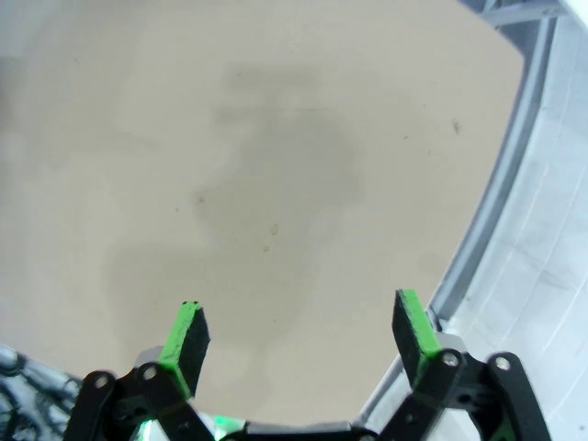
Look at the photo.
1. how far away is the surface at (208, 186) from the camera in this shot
30.4 cm.
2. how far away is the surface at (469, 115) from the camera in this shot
32.4 cm.
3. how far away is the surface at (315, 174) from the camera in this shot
31.8 cm.
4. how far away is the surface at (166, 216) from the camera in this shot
30.7 cm.
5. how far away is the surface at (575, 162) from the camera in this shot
95.2 cm.
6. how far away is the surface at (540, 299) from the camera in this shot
102.2 cm.
